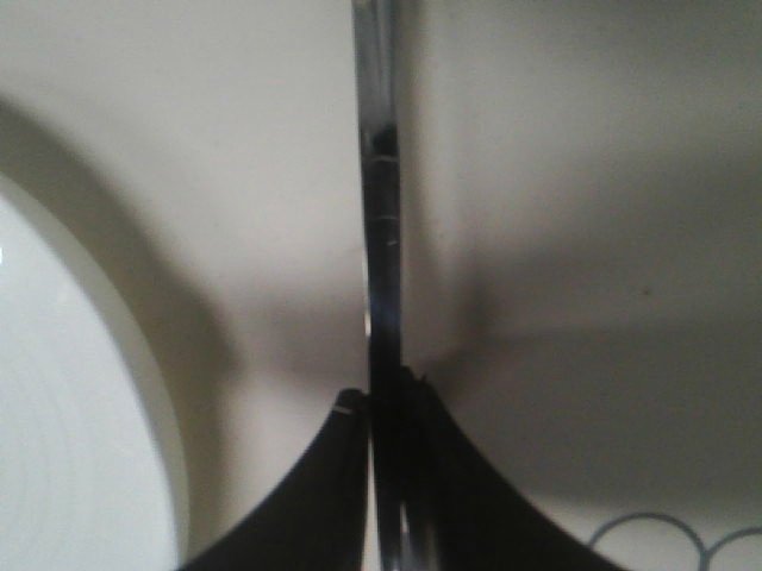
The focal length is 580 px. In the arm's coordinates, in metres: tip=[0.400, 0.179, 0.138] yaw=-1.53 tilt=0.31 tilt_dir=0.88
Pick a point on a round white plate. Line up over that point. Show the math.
Round white plate: at (88, 499)
Going straight down, the gripper lands at: (399, 419)
Gap right in the picture ≈ -0.084 m
Gap up in the picture ≈ -0.030 m
Picture right, in the arm's axes = (cos(yaw), sin(yaw)) = (cos(-1.53), sin(-1.53)) = (0.041, -0.999)
Picture up, in the arm's axes = (-sin(yaw), cos(yaw)) = (0.999, 0.041)
Move = gap right × picture right + gap up × picture up = -0.084 × (0.041, -0.999) + (-0.030) × (0.999, 0.041) = (-0.033, 0.083) m
New position = tip + move = (0.400, 0.179) + (-0.033, 0.083) = (0.367, 0.262) m
Length of the move = √((-0.033)² + 0.083²) = 0.089 m
Lined up already (within 0.02 m)? 0.089 ≥ 0.02, so no
